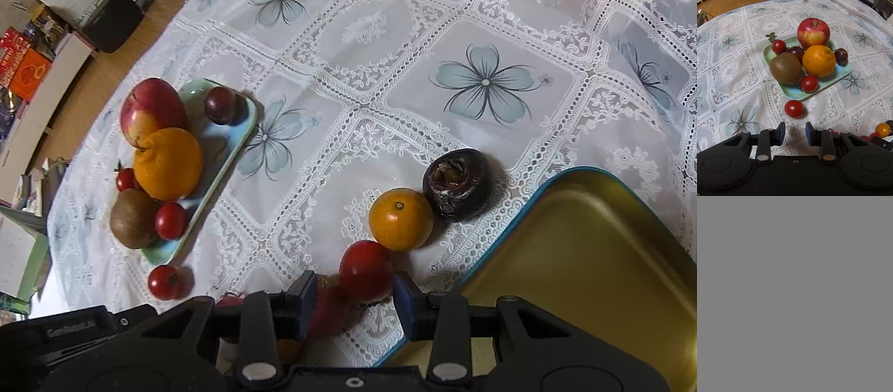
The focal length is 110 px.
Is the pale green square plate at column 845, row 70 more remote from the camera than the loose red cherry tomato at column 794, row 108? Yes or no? yes
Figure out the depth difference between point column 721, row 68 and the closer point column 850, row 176 roughly 7.3 inches
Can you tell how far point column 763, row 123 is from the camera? roughly 7.5 inches
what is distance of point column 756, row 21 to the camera roughly 11.0 inches
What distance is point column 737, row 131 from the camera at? roughly 6.9 inches
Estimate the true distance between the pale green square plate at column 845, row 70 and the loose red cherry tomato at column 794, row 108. roughly 6.5 inches
